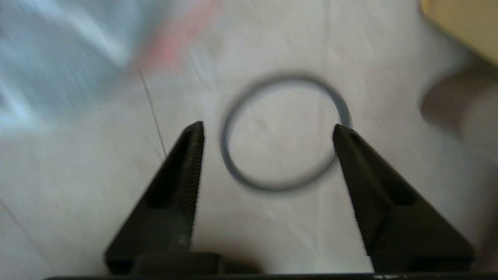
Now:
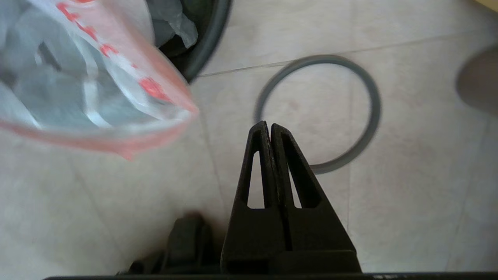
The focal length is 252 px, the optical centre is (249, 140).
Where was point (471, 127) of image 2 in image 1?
[430, 143]
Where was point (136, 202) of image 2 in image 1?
[83, 230]
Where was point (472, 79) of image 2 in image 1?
[435, 100]
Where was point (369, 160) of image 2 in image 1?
[337, 176]
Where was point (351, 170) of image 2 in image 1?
[319, 186]
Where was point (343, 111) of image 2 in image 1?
[313, 129]
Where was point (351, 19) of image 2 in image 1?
[322, 35]
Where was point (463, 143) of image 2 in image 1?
[423, 157]
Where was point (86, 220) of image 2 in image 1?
[18, 255]
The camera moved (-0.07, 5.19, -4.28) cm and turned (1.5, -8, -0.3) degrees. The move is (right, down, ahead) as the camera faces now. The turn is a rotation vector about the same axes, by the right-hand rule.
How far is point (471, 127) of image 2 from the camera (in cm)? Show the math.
Same point in image 1: (430, 143)
Lens distortion: small
Corrected for the turn = (430, 143) rotated by (-1.5, 8, 0.3) degrees = (490, 152)
Shift in y = 152 - 127 = 25 px
Pixels from centre = 152 - 140 = 12 px
Depth = (focal length · move down - pixels from centre · move ahead) / shift = (252 · 5.19 - 12 · (-4.28)) / 25 = (1307.88 - (-51.36)) / 25 = 1359.24 / 25 = 54.4 cm
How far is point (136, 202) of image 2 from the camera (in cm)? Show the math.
Same point in image 1: (83, 230)
Lens distortion: small
Corrected for the turn = (83, 230) rotated by (-1.5, 8, 0.3) degrees = (128, 230)
Shift in y = 230 - 202 = 28 px
Pixels from centre = 230 - 140 = 90 px
Depth = (focal length · move down - pixels from centre · move ahead) / shift = (252 · 5.19 - 90 · (-4.28)) / 28 = (1307.88 - (-385.2)) / 28 = 1693.08 / 28 = 60.5 cm
